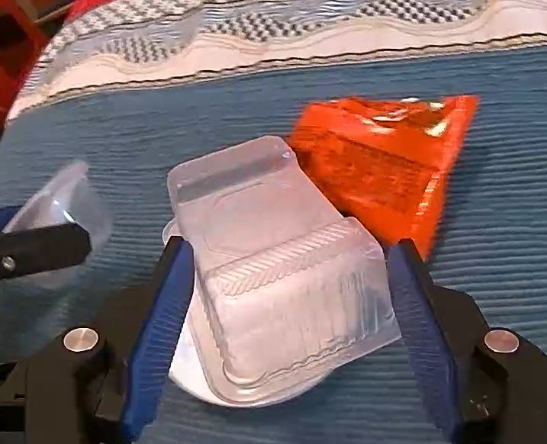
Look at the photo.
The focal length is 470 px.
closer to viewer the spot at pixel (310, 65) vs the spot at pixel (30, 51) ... the spot at pixel (310, 65)
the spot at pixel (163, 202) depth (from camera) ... 0.283m
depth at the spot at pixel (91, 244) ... 0.193m
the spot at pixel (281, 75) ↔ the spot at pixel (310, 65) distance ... 0.021m
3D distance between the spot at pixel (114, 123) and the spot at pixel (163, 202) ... 0.103m
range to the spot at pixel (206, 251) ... 0.141m
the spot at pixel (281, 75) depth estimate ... 0.316m
